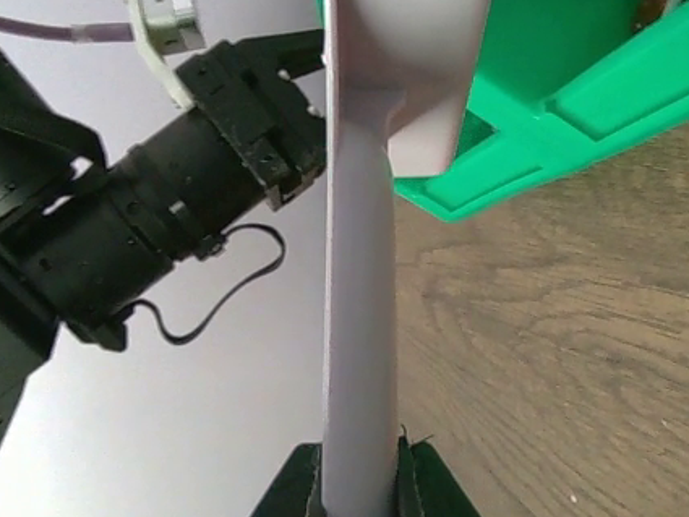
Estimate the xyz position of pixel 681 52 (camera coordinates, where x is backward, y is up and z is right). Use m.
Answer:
(-0.148, 0.049, 0.081)

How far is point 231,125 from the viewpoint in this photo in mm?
266

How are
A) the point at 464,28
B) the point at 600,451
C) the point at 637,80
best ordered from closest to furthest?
1. the point at 464,28
2. the point at 637,80
3. the point at 600,451

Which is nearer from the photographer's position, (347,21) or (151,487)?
(347,21)

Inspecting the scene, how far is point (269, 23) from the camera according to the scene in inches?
26.11

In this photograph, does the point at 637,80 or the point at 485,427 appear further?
the point at 485,427

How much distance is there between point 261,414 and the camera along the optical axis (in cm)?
72.9

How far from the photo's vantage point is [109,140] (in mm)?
643

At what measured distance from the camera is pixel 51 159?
26.7 centimetres

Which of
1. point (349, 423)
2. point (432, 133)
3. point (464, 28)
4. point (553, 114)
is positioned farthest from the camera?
point (553, 114)

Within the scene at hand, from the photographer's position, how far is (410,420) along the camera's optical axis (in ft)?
1.796

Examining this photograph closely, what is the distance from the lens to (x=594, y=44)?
0.678 ft

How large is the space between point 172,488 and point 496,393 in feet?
1.574

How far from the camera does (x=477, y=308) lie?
0.383 m

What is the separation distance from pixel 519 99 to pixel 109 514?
684mm

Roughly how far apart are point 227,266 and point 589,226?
0.483m

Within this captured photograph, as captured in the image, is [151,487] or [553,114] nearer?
[553,114]

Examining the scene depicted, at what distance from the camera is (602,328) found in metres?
0.267

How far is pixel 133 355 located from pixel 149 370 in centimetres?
2.4

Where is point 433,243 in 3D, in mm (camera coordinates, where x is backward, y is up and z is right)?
(-433, 10, 61)

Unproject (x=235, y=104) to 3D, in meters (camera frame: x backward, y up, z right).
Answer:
(-0.269, 0.066, -0.046)

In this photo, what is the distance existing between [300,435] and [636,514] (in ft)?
1.706

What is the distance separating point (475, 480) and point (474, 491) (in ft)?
0.040
